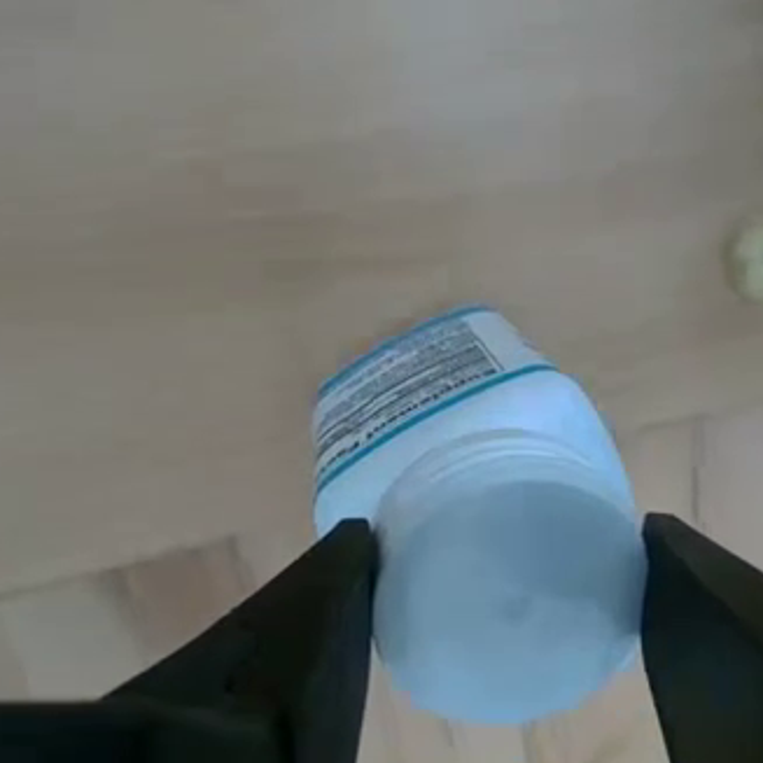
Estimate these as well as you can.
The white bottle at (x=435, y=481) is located 1.7 cm from the end effector's fingertips.
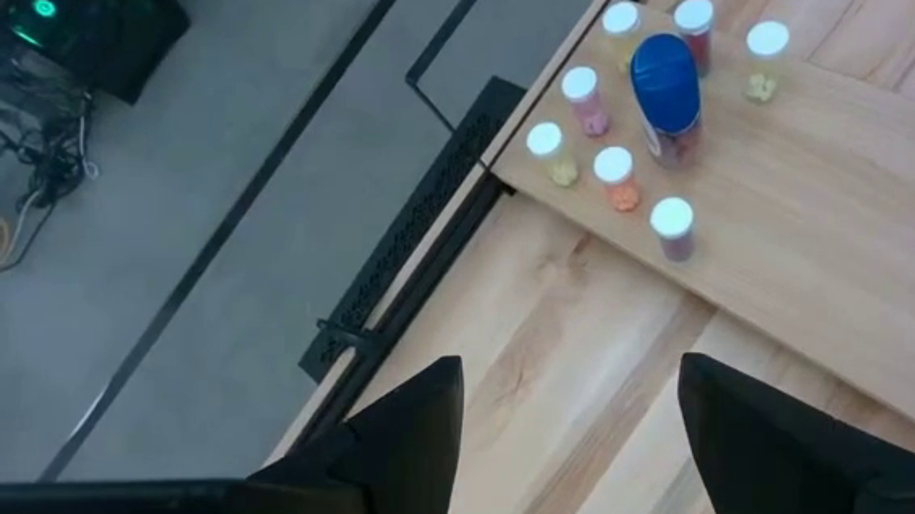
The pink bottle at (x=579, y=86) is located 32.3 cm from the end effector's fingertips.
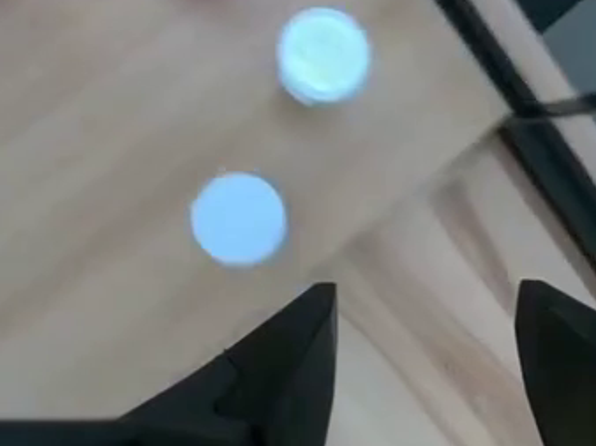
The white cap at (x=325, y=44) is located 8.8 cm from the end effector's fingertips.
